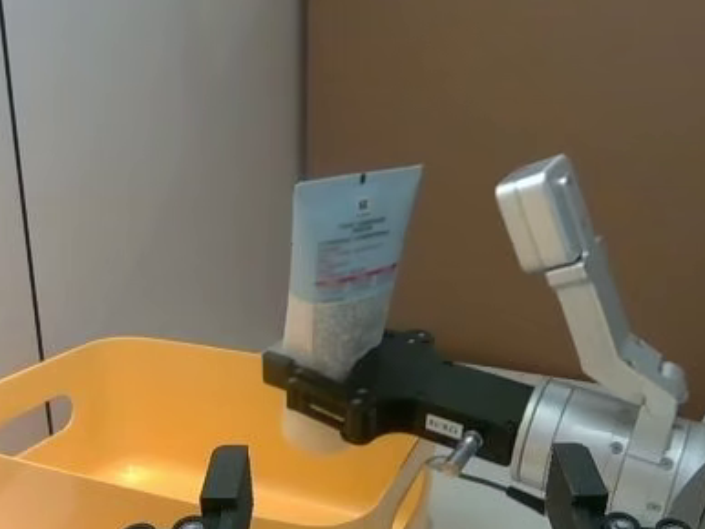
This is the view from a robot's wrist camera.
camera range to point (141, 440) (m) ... 0.610
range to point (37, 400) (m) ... 0.528
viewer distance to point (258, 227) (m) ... 0.886
